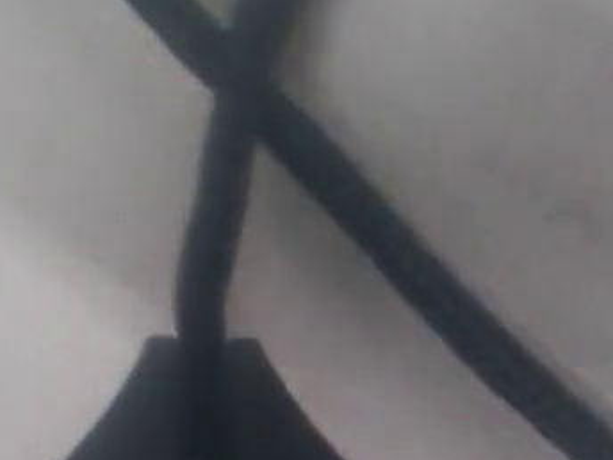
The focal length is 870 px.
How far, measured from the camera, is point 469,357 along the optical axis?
0.406ft

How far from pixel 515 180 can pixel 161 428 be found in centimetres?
5.4

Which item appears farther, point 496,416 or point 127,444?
point 496,416

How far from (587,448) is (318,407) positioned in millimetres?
37

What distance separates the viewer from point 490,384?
125 mm

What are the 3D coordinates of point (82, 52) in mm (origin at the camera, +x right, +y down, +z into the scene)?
(-32, -25, 121)

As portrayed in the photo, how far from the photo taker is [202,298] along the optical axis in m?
0.131

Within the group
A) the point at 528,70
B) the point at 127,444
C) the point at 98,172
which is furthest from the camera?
the point at 98,172

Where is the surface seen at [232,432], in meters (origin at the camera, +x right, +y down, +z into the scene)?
(-0.008, 0.021, 0.090)

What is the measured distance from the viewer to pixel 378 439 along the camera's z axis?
0.437 ft

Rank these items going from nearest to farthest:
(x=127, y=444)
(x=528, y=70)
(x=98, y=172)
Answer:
(x=127, y=444), (x=528, y=70), (x=98, y=172)

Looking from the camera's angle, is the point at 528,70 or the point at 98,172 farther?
the point at 98,172

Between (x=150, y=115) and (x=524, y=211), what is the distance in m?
0.052

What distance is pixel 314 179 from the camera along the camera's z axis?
120mm

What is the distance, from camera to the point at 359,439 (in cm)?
13.4

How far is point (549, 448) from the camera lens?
0.126 m

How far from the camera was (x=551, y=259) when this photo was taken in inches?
4.55

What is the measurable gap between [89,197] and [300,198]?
0.033m

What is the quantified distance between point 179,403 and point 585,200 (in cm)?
5.5

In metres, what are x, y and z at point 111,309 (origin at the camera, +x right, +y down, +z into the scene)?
(-0.031, 0.013, 0.138)

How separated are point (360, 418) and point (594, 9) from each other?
0.214 feet

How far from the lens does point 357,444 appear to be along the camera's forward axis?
0.135 meters

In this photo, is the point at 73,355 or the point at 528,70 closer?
the point at 528,70
